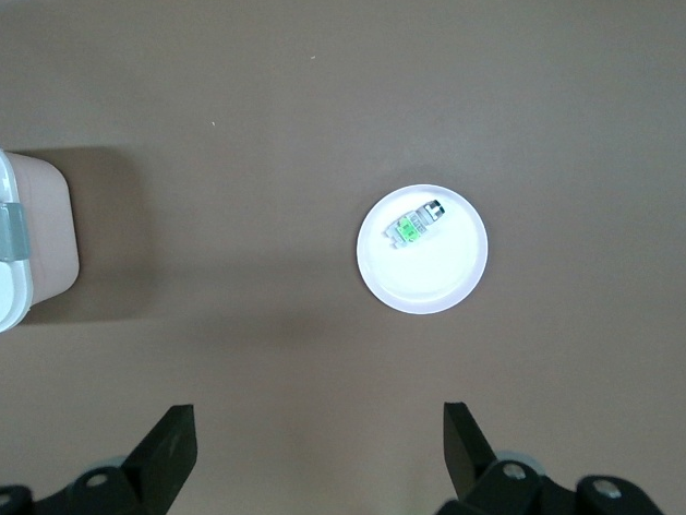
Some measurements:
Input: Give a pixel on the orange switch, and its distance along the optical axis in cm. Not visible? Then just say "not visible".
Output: not visible
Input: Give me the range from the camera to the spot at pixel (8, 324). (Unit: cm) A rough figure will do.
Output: 49cm
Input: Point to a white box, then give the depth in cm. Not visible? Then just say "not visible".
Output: (27, 234), 49cm
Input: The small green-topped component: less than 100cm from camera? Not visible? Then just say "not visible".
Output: Yes
